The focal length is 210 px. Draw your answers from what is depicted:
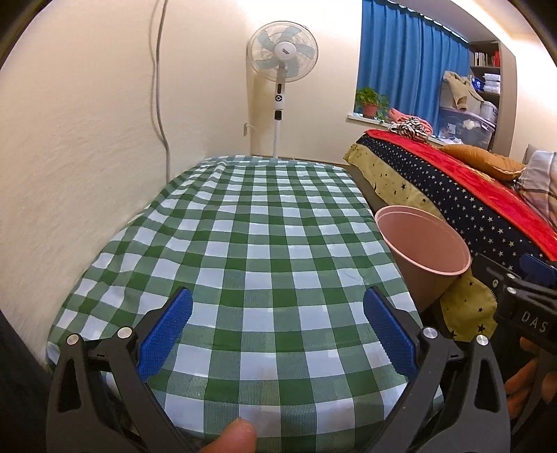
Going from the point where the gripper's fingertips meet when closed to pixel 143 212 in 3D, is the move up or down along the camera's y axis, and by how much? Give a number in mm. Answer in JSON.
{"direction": "up", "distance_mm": 62}

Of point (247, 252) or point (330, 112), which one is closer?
point (247, 252)

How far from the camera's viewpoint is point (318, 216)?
404 mm

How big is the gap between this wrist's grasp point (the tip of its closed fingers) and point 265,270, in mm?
151

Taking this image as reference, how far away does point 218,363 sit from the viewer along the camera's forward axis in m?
0.162

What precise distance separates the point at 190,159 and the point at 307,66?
105.4 centimetres

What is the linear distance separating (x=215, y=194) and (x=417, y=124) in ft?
3.522

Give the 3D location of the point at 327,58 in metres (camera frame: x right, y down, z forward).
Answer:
(0.369, -1.286, 1.221)

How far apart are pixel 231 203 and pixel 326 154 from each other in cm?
146.1

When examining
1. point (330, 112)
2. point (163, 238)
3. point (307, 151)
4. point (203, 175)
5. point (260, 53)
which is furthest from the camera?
point (307, 151)

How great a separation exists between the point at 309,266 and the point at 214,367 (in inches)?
7.13

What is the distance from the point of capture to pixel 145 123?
0.332 metres

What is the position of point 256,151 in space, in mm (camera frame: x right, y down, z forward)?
(-179, -625, 1680)

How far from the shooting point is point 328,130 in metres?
1.569

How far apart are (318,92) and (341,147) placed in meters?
0.498

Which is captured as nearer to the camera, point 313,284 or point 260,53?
point 313,284

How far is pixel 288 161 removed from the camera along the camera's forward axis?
2.194ft

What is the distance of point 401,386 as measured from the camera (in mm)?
137

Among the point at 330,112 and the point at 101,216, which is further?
the point at 330,112

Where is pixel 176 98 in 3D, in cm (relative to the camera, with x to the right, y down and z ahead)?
(-25.6, -32.4, 42.3)

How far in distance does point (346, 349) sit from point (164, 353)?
0.574 ft

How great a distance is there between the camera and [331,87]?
1.364 metres

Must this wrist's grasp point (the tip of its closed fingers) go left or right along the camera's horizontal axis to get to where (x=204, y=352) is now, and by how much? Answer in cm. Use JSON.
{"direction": "left", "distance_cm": 7.0}

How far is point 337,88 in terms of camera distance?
1.364m

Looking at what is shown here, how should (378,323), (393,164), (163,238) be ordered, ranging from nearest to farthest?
(378,323)
(163,238)
(393,164)

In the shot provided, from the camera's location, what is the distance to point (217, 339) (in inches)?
7.27

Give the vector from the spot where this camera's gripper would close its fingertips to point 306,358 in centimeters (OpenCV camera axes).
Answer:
(2.6, 8.9, 4.4)
